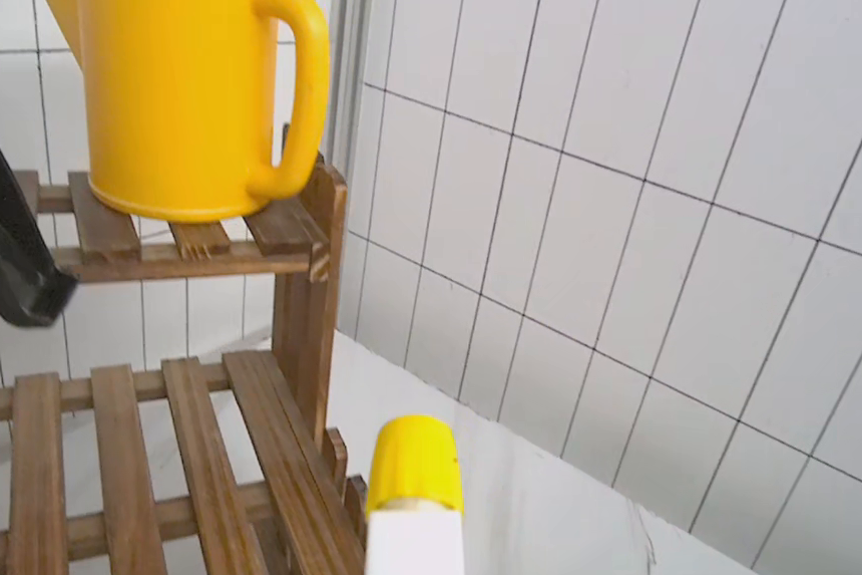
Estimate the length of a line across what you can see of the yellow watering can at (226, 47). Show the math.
Real size: about 11.4 cm
Edges: (84, 88), (326, 20)
Apparent size = sqrt((326 - 84)^2 + (88 - 20)^2) = 251 px
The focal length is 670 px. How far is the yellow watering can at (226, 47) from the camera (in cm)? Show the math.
Distance = focal length * real size / apparent size = 670 * 11.4 / 251 = 30.4 cm
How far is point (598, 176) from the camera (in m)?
0.600
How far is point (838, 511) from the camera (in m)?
0.564
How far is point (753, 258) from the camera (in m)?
0.544
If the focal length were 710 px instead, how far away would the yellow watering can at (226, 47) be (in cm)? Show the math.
Distance = focal length * real size / apparent size = 710 * 11.4 / 251 = 32.2 cm
